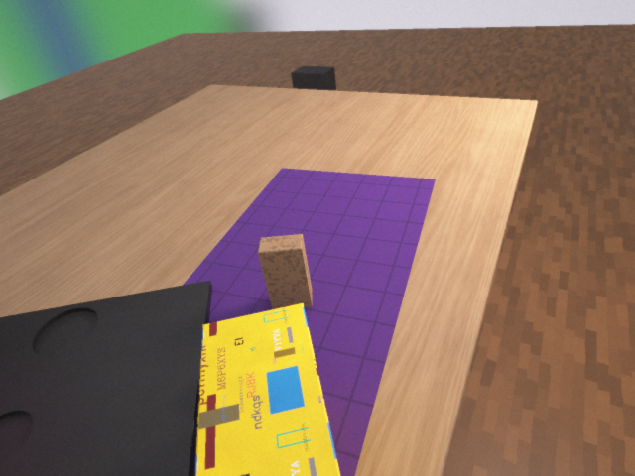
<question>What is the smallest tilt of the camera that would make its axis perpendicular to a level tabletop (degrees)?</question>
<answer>53 degrees</answer>
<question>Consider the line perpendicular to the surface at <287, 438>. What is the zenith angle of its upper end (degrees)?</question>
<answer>0 degrees</answer>
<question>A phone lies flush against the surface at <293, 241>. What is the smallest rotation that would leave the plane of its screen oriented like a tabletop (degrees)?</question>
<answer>0 degrees</answer>
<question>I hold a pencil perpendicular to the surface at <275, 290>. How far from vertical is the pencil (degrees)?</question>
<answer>90 degrees</answer>
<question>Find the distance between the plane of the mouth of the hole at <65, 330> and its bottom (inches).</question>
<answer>0.2 in</answer>
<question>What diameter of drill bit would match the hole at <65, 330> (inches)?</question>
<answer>2.1 in</answer>
